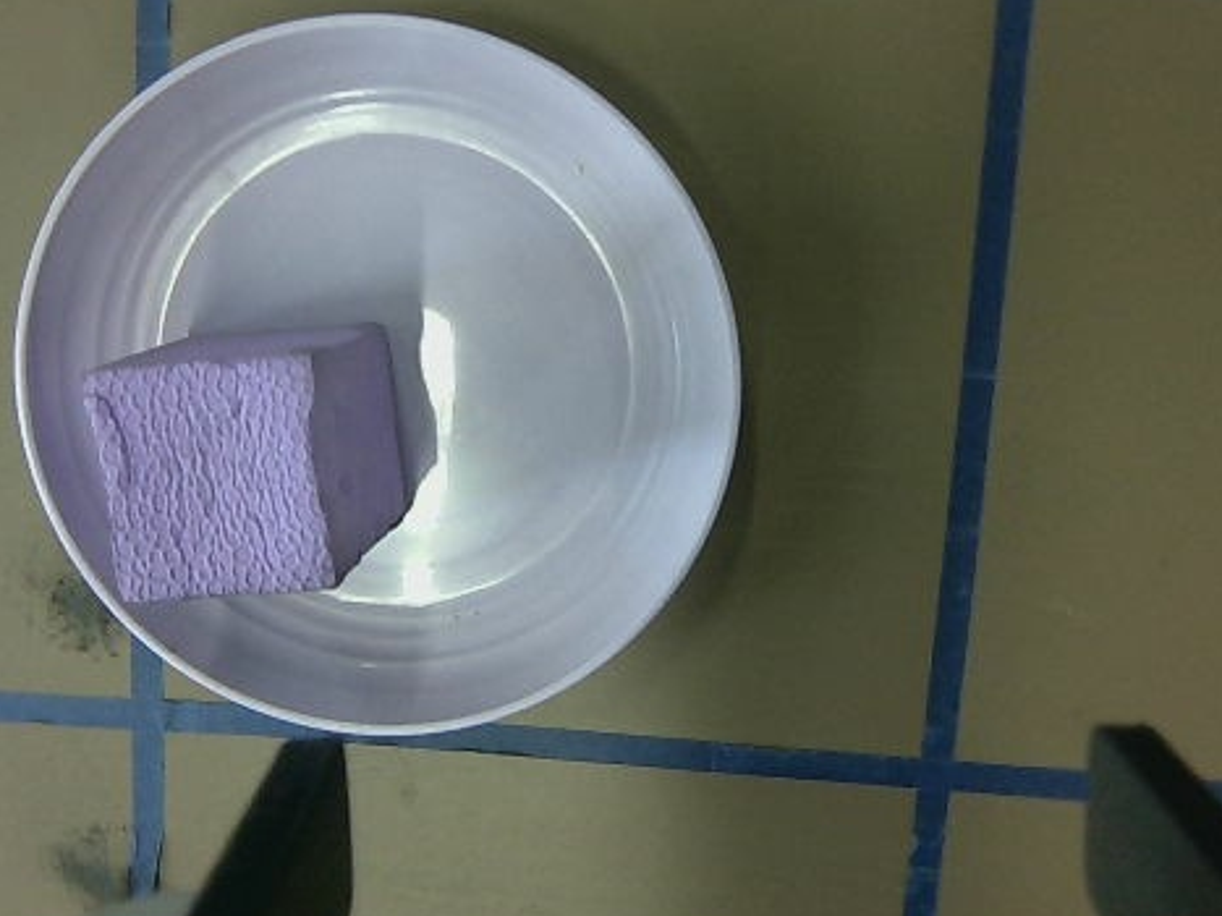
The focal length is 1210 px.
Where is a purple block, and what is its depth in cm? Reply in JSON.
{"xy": [244, 446], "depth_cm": 28.6}
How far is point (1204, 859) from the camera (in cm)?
11.5
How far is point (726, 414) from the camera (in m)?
0.324
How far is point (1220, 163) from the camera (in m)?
0.335
